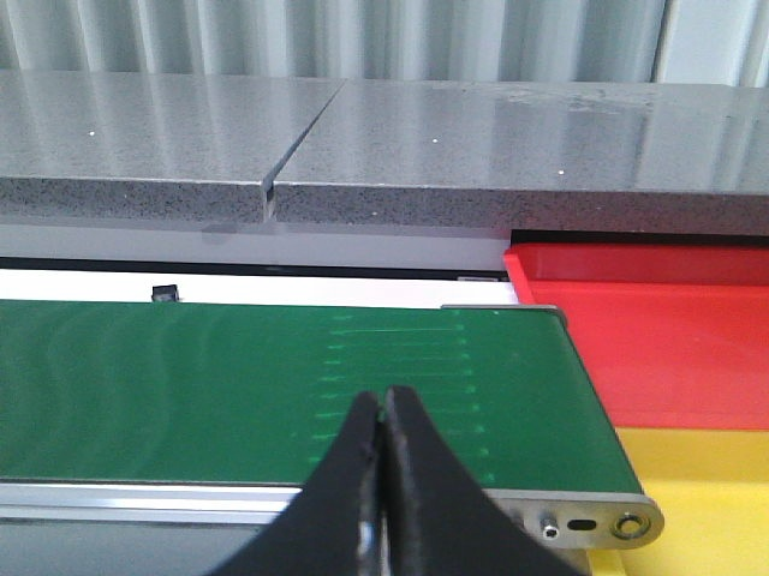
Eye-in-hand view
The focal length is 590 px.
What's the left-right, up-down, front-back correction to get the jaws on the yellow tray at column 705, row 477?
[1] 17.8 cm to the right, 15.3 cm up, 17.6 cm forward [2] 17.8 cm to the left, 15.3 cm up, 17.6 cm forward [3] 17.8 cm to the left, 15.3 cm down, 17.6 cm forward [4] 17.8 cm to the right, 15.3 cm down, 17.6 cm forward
[4]
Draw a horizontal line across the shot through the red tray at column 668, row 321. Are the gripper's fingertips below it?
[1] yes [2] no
[1]
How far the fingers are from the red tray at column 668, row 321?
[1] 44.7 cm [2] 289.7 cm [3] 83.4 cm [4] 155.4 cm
[1]
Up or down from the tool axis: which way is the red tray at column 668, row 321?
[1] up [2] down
[2]
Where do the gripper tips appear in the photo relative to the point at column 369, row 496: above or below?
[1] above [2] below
[1]
